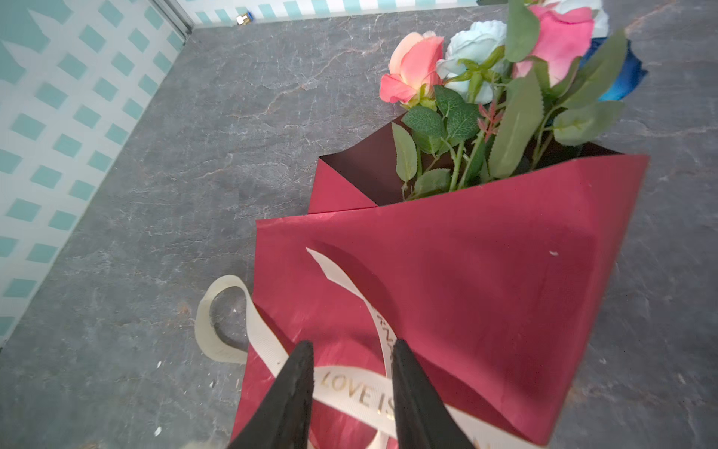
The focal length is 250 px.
Would you disagree or agree with calling it a mistake to say the blue rose at (632,75) is left of the gripper from the camera's view? -> Agree
If the camera had to face away from the red wrapping paper at (482,267), which way would it rotate, right or left? -> Left
